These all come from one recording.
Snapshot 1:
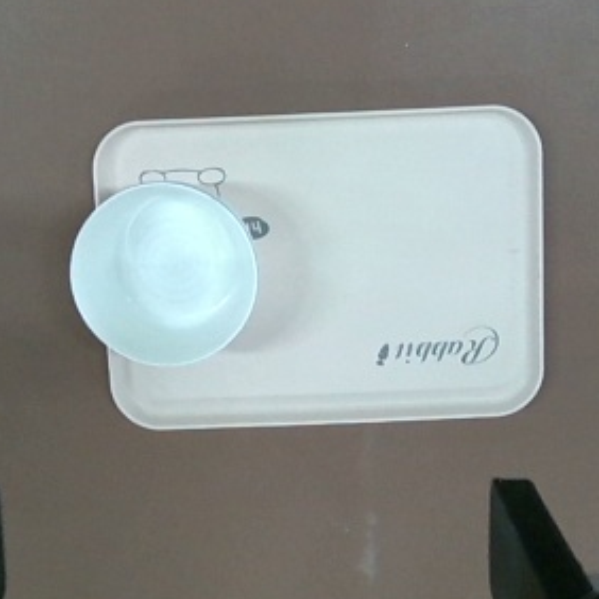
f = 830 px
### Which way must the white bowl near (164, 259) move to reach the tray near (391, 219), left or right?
right

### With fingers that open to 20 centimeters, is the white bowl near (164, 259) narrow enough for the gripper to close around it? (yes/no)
Yes.

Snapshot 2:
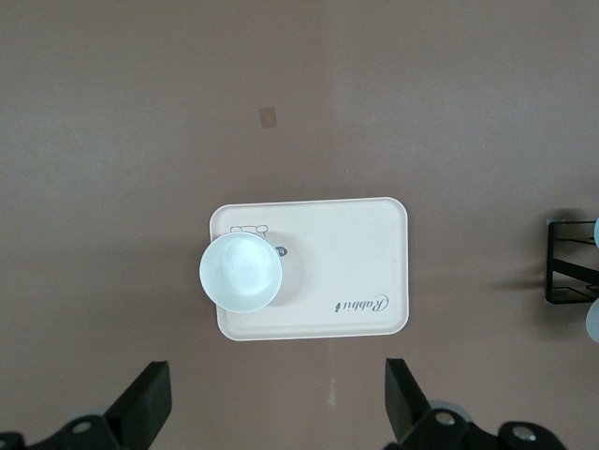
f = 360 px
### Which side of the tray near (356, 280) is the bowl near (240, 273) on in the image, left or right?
left

